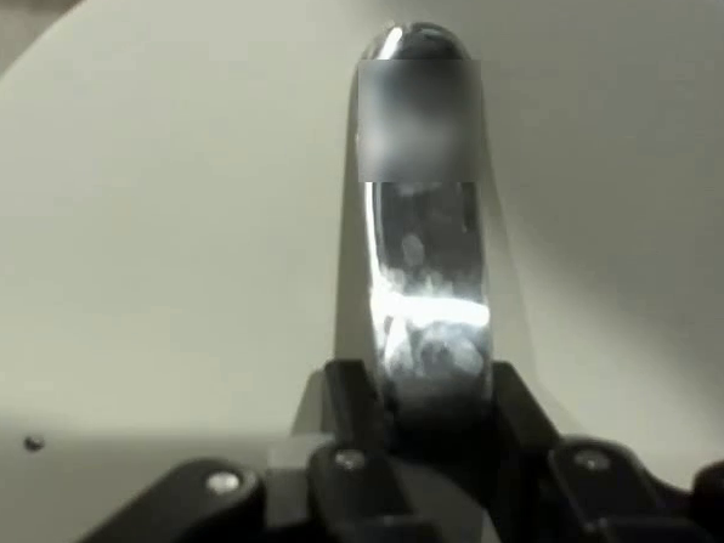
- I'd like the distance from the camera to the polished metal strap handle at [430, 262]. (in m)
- Around 0.155 m.
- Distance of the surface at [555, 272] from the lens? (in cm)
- Around 17.6 cm.
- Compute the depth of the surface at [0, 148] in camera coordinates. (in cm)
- Around 15.2 cm.
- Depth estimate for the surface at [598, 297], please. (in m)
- Around 0.178 m.
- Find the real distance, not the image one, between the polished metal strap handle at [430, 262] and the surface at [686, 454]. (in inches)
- Around 3.0 in.
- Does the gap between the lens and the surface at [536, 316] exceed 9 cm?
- Yes.
